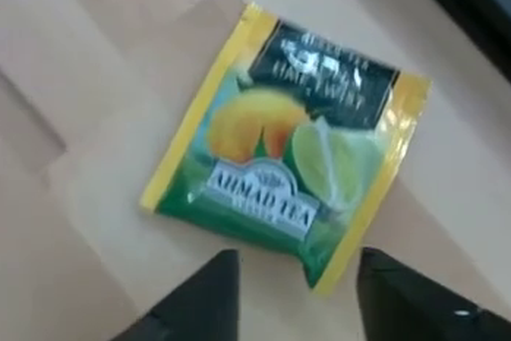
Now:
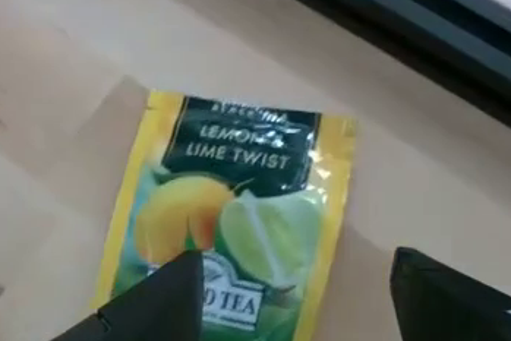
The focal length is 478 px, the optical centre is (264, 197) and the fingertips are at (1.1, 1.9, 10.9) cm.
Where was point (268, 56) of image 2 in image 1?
[361, 4]
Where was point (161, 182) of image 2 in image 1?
[243, 89]
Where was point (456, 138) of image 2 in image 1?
[502, 122]
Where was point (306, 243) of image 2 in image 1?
[364, 177]
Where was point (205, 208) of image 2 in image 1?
[280, 123]
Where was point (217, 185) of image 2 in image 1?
[295, 105]
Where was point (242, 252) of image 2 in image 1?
[307, 169]
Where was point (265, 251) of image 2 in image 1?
[327, 174]
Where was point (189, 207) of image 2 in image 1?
[266, 118]
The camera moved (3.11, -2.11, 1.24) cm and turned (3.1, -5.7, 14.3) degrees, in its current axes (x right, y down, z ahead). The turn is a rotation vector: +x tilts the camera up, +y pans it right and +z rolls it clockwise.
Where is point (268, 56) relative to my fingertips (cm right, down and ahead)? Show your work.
Match in image 1: (361, 4)
Lens distortion: small
With the camera's turn undone = (361, 4) rotated by (-3.1, 5.7, -14.3) degrees = (360, 6)
Disparity in x = 360 - 268 = 92 px
Pixels from centre = 360 - 264 = 96 px
Depth = (focal length * move right - pixels from centre * move ahead) / disparity = (478 * 3.11 - 96 * 1.24) / 92 = (1486.58 - 119.04) / 92 = 1367.54 / 92 = 14.9 cm
Right of the camera = (x - centre x) * depth / focal length = (268 - 264) * 14.9 / 478 = 0.1 cm
Down from the camera = (y - centre y) * depth / focal length = (56 - 197) * 14.9 / 478 = -4.4 cm
Offset = (right, down, depth) - fingertips = (0.1, -4.4, 14.9) - (1.1, 1.9, 10.9) = (-1.0, -6.3, 4.0) cm
Between the fingers? no
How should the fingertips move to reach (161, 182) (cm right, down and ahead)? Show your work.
Match in image 1: (243, 89)
Lens distortion: small
With the camera's turn undone = (243, 89) rotated by (-3.1, 5.7, -14.3) degrees = (268, 118)
Disparity in x = 268 - 161 = 107 px
Pixels from centre = 268 - 264 = 4 px
Depth = (focal length * move right - pixels from centre * move ahead) / disparity = (478 * 3.11 - 4 * 1.24) / 107 = (1486.58 - 4.96) / 107 = 1481.62 / 107 = 13.8 cm
Right of the camera = (x - centre x) * depth / focal length = (161 - 264) * 13.8 / 478 = -3.0 cm
Down from the camera = (y - centre y) * depth / focal length = (182 - 197) * 13.8 / 478 = -0.4 cm
Offset = (right, down, depth) - fingertips = (-3.0, -0.4, 13.8) - (1.1, 1.9, 10.9) = (-4.1, -2.3, 2.9) cm
Between the fingers? no
